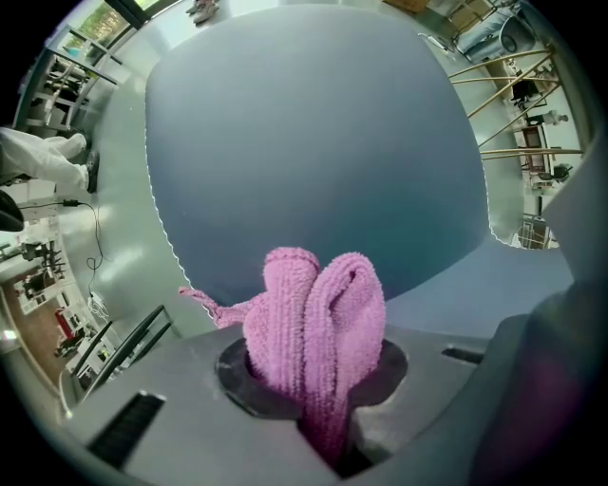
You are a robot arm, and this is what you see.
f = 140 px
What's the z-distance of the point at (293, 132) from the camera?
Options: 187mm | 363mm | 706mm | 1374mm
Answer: 363mm
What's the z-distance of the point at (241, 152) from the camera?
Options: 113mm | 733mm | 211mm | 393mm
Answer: 393mm
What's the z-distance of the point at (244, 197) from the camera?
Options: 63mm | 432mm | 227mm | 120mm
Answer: 432mm
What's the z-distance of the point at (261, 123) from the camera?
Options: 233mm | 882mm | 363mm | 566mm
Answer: 363mm
